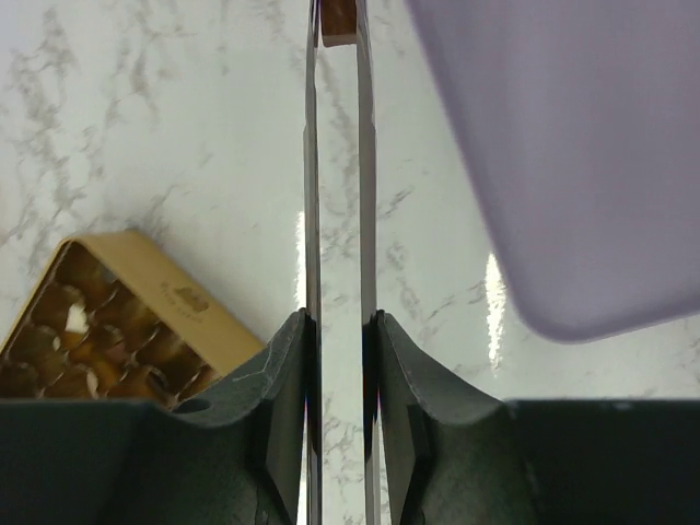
<question>What depth would a depth sensor at the camera report for point (334, 214)?
Options: 0.303m | 0.166m | 0.553m</question>
<answer>0.303m</answer>
<question>I want to know how far the lavender plate @ (547, 142) is from the camera.
Options: 0.613m | 0.399m | 0.169m | 0.260m</question>
<answer>0.260m</answer>
<question>Distance between point (634, 187) and the lavender plate @ (547, 142) please
Options: 0.057m | 0.112m</question>
<answer>0.057m</answer>
<question>What depth would a depth sensor at the camera report for point (634, 187)?
Options: 0.824m | 0.252m | 0.455m | 1.492m</question>
<answer>0.252m</answer>
<question>ok so point (469, 240) and point (67, 65), which one is further away from the camera in this shot
Options: point (469, 240) | point (67, 65)</question>
<answer>point (67, 65)</answer>
<question>Calculate the distance from point (397, 37) to point (482, 382).
Options: 0.237m | 0.078m | 0.164m | 0.113m</question>
<answer>0.237m</answer>
